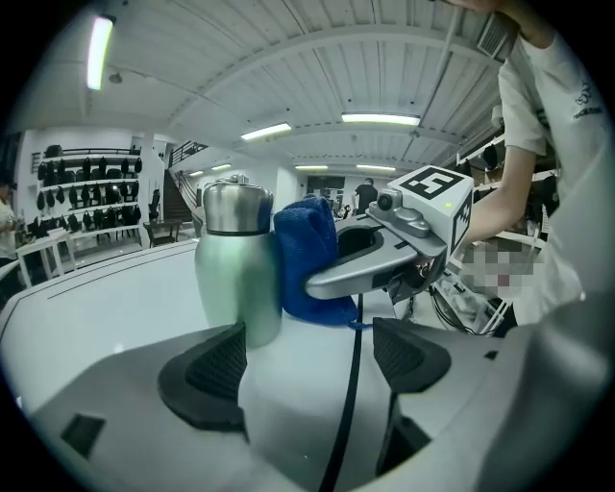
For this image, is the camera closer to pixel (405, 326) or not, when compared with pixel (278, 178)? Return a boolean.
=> True
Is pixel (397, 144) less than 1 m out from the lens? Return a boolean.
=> False
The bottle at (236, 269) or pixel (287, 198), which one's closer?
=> bottle at (236, 269)
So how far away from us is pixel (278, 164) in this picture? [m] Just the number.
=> 4.12
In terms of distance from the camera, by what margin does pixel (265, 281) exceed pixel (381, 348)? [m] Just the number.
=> 0.03
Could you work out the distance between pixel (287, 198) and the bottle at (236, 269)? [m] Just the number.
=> 5.29
